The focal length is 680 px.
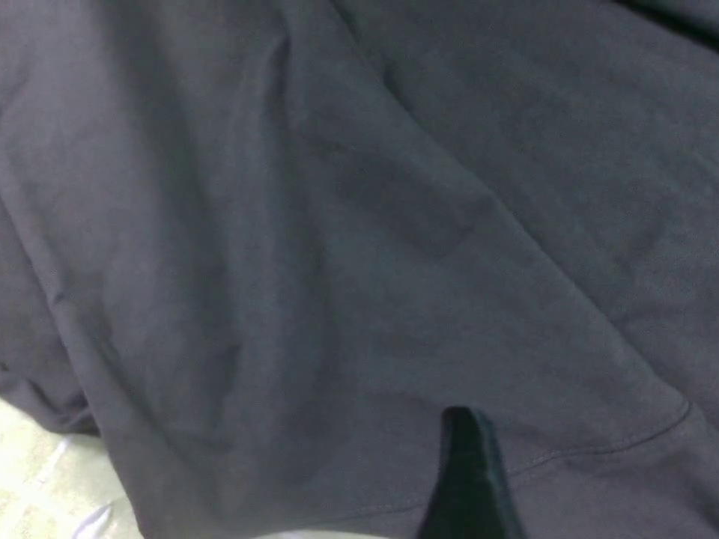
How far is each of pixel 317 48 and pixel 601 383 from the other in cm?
18.7

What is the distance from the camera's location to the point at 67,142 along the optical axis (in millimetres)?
285

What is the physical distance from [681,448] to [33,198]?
286 mm

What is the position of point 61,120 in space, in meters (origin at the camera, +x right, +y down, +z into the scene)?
(-0.123, -0.062, 0.286)

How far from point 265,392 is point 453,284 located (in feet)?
0.295

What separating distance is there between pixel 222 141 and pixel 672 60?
204 millimetres

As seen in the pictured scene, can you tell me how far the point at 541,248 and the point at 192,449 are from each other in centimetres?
16.4

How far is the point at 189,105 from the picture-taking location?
0.290m

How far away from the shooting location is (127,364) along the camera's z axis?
25.7cm

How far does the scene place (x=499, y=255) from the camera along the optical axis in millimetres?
290

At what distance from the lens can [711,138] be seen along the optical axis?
0.303 meters

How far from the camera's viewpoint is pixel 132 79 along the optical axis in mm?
290

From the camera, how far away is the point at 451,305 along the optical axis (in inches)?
11.23

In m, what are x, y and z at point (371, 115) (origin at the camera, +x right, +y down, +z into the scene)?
(0.005, -0.066, 0.293)

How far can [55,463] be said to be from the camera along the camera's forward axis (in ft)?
0.876

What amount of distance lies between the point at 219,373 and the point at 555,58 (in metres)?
0.198

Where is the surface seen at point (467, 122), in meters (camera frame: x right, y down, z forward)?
(0.047, -0.064, 0.296)

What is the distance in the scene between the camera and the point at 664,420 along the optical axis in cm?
28.4
